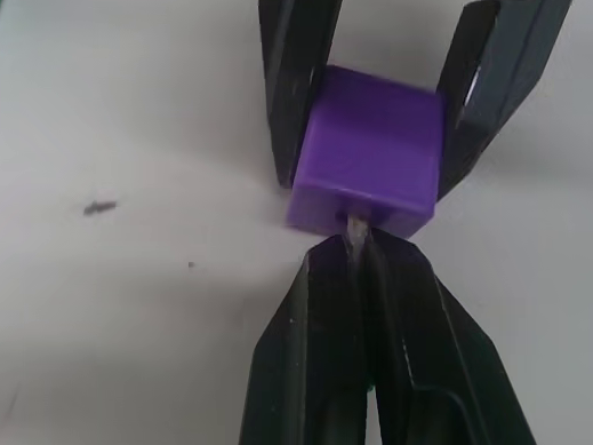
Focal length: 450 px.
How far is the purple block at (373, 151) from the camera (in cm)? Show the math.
Physical size ~ 3.1 cm
Endpoints: (358, 216), (391, 81)
Apparent size = sqrt((391 - 358)**2 + (216 - 81)**2) = 139 px
Depth = focal length * physical size / apparent size = 450 * 3.1 / 139 = 10.0 cm
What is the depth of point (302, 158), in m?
0.093
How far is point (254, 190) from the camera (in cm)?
11.4
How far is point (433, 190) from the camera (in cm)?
9.2
